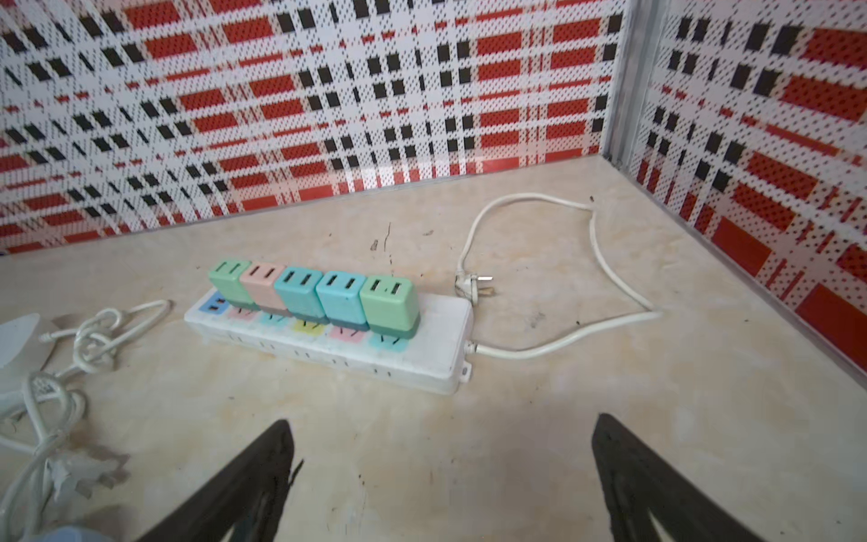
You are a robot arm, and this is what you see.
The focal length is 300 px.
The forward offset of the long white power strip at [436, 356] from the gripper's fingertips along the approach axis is 127 mm.
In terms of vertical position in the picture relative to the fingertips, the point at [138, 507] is further down.
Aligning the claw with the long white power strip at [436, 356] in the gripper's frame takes 1 mm left and 82 mm down.
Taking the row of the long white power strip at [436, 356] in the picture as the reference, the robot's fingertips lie below it.
